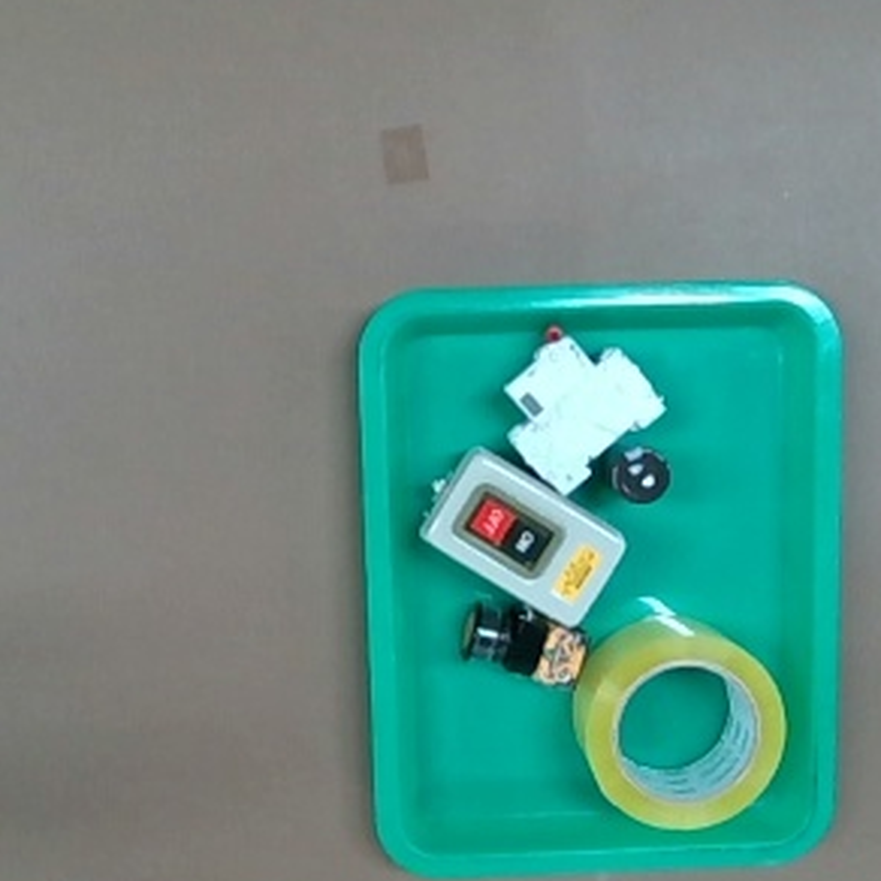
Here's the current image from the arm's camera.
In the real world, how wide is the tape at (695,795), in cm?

12 cm

